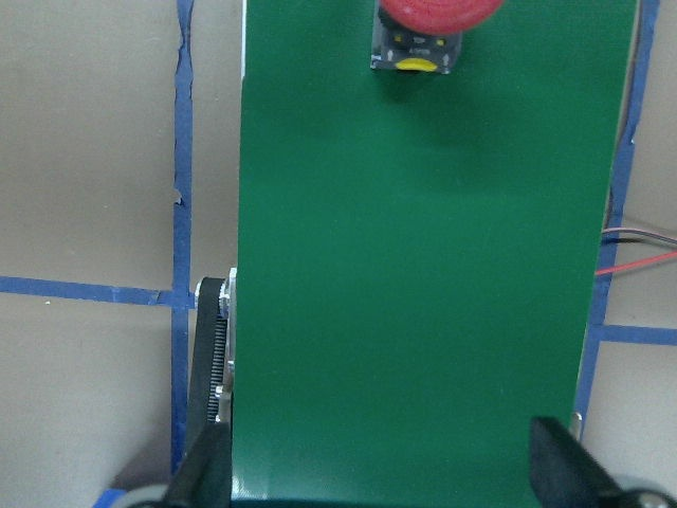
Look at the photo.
Projected onto the approach axis, the distance from the fingertips to the yellow button at (x=409, y=64) comes to 3.2 cm.
The yellow button at (x=409, y=64) is positioned to the gripper's right.
My fingers reach the red cap once I move 1.3 cm to the right, 12.7 cm up and 0.5 cm back.
For the fingers to point right at the yellow button at (x=409, y=64), the wrist-cam view says move up.
